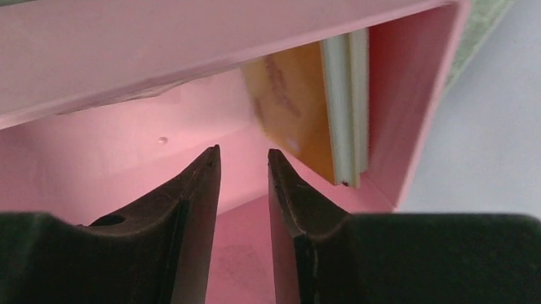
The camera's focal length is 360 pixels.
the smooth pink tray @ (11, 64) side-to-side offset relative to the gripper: 5 centimetres to the left
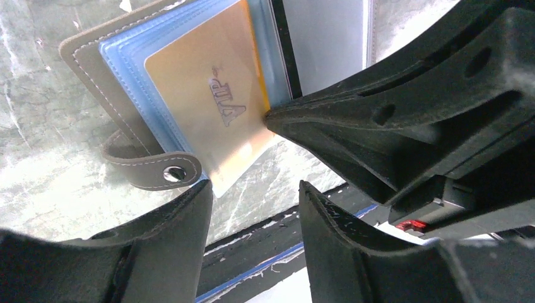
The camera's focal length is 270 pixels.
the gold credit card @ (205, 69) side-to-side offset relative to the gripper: 2 centimetres to the left
